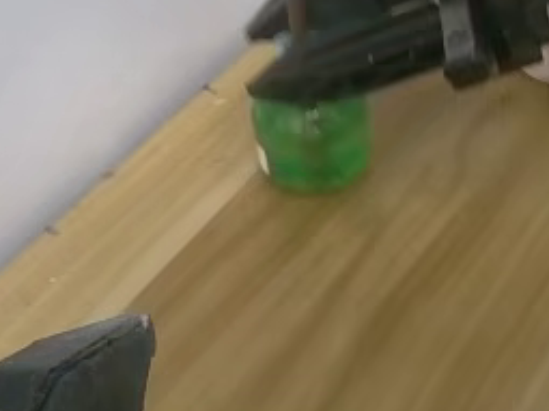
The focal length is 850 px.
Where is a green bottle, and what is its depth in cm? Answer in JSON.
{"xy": [311, 147], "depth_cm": 30.6}
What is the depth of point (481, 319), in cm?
27.7
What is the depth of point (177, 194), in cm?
32.1
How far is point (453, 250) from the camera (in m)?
0.296
